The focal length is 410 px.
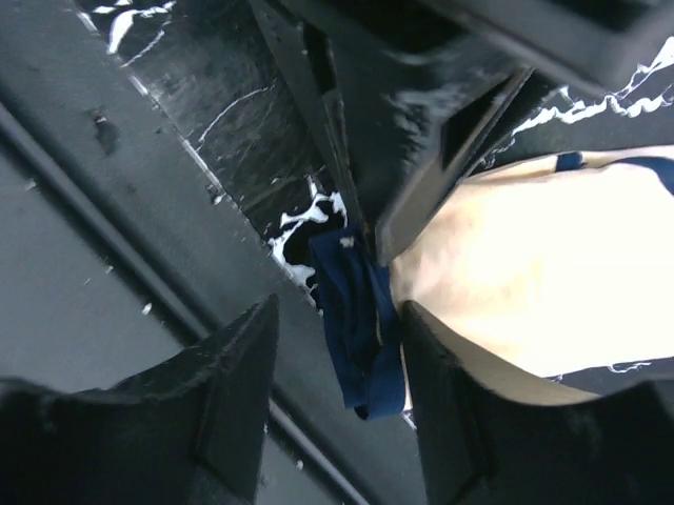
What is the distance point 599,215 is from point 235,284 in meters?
0.129

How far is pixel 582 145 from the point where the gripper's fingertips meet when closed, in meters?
0.109

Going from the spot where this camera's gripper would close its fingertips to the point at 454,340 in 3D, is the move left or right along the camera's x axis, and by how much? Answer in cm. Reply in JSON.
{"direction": "right", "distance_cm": 3.0}

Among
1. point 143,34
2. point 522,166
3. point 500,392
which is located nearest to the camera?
point 500,392

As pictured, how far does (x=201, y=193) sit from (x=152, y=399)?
90 millimetres

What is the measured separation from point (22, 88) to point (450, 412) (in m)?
0.148

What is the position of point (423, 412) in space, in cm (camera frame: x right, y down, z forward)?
(2.1, 4.0, 10.4)

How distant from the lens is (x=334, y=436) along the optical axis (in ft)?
0.548

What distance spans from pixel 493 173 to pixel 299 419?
11.8 cm

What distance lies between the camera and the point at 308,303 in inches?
5.86

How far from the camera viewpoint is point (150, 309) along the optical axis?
0.138 metres

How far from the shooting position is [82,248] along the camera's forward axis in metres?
0.130

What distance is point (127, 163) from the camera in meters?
0.131

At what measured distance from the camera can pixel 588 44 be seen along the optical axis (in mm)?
36

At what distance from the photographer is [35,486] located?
3.7 cm

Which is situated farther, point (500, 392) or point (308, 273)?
point (308, 273)

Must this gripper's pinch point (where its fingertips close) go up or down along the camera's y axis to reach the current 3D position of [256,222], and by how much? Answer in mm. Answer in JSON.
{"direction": "up", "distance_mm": 31}

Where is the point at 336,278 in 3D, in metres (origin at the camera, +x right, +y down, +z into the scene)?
(-0.002, 0.007, 0.134)

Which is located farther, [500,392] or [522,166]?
[522,166]

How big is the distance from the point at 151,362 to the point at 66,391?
0.031m

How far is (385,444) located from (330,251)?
90 mm

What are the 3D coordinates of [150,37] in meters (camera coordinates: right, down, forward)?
(-0.057, -0.066, 0.122)

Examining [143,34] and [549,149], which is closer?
[143,34]

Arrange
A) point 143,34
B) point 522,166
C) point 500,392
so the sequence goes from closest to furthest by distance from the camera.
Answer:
1. point 500,392
2. point 143,34
3. point 522,166

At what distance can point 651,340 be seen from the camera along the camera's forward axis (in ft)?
0.513

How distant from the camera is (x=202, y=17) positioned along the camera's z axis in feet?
0.402

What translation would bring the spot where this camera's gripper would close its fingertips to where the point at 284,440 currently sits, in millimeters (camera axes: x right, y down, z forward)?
(-20, 52, 10)
